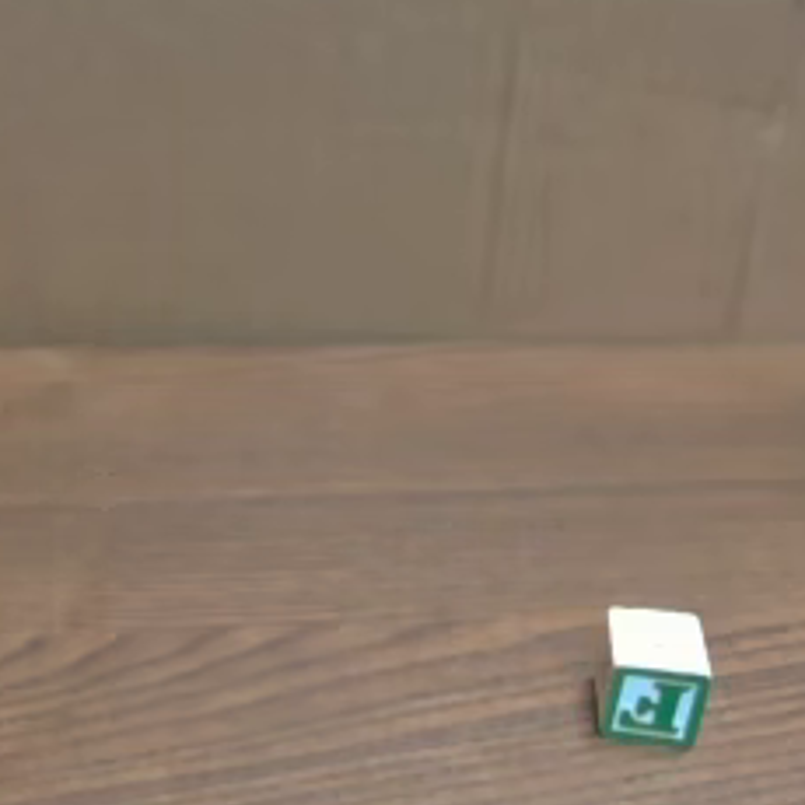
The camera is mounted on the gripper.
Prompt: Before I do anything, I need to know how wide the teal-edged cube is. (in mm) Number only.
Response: 31

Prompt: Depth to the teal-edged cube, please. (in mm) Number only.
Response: 344

